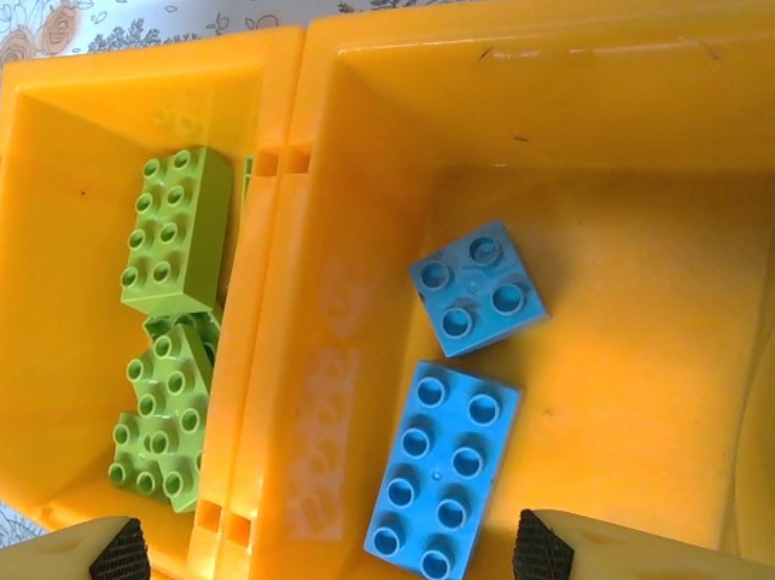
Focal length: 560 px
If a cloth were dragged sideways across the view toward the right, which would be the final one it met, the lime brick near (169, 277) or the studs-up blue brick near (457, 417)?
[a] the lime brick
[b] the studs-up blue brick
[b]
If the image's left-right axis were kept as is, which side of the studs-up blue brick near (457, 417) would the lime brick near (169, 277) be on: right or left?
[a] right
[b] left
[b]
